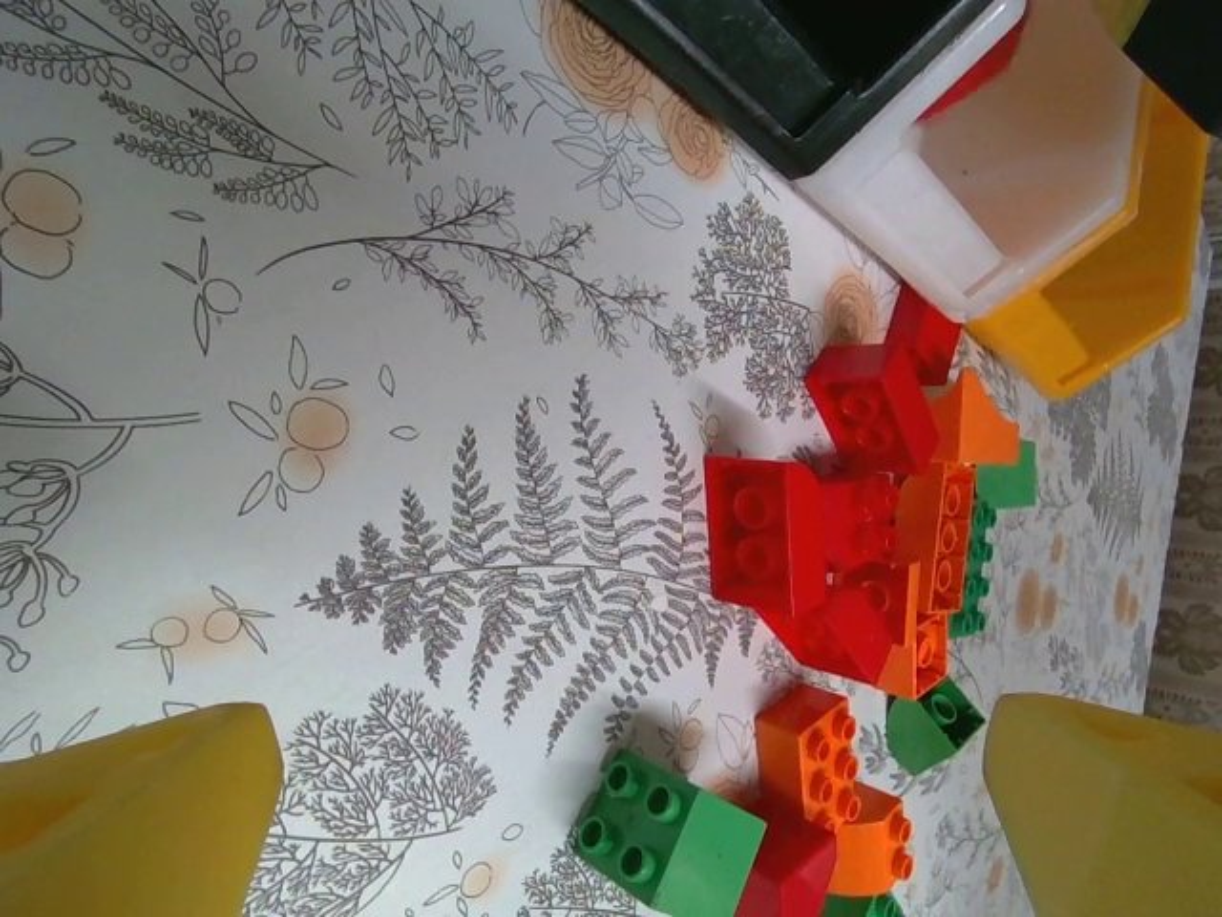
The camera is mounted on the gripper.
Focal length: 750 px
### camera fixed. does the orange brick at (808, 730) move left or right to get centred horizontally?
left

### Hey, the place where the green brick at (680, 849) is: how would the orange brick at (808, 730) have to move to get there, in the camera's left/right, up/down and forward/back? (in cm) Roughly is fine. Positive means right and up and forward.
(-5, -1, -6)

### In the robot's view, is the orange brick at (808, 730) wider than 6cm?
no

